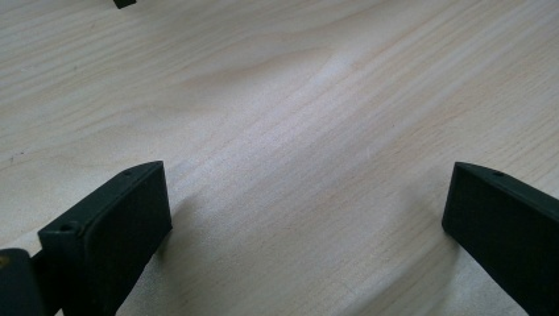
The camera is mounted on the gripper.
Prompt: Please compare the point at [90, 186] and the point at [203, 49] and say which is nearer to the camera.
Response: point at [90, 186]

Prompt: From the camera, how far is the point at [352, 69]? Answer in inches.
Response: 5.1

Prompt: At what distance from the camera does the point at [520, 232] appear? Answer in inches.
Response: 2.4

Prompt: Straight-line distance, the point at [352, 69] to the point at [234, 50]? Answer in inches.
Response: 2.2

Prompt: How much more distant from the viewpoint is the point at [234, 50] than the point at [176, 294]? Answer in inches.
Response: 1.7

